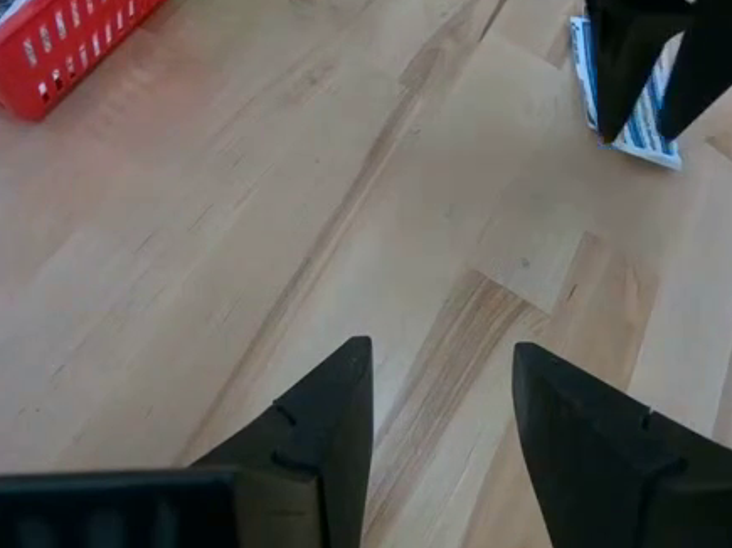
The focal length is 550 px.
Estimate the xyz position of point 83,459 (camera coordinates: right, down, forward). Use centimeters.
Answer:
(-9.0, 6.0, 18.0)

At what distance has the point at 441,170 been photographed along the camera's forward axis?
0.242m

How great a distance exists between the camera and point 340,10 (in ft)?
0.856

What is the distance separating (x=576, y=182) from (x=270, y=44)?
156 mm

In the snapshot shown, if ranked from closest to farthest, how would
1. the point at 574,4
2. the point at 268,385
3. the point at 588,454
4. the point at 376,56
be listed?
the point at 588,454, the point at 268,385, the point at 376,56, the point at 574,4

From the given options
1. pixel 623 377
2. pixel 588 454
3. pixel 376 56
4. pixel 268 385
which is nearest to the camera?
pixel 588 454

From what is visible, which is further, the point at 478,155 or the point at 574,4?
the point at 574,4

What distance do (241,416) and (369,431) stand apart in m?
0.109

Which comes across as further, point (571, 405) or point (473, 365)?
point (473, 365)

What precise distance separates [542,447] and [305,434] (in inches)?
1.66

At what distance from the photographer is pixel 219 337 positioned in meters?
0.200

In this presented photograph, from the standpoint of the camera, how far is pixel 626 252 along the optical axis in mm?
248

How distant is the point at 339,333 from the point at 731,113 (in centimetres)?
25.9

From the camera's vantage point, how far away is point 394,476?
19.6cm

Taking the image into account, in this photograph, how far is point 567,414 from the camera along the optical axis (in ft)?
0.256

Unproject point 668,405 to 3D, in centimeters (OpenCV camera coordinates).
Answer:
(13.0, 5.7, 22.6)

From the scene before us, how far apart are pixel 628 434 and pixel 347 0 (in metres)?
0.253

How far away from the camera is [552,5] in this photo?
292 mm

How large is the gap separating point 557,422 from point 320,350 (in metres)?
0.132

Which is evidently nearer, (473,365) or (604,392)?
(604,392)

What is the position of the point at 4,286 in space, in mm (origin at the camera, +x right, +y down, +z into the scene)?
(-123, 4, 192)

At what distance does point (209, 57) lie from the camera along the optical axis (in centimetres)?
23.8

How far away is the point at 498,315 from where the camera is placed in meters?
0.224
